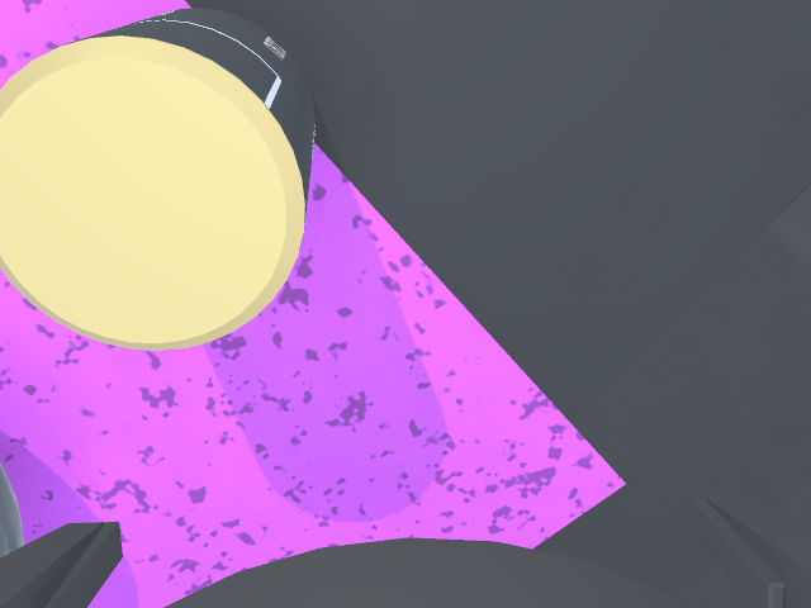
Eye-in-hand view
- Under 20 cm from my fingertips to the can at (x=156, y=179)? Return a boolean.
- true
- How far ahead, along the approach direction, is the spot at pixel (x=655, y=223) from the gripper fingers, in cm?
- approx. 16.9 cm
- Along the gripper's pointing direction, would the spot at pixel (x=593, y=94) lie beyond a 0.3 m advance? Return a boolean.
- false
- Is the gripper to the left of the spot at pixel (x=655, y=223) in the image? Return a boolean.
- true
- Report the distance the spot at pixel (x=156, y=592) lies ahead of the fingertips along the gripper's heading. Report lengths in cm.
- approx. 19.7 cm
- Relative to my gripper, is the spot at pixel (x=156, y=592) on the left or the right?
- left
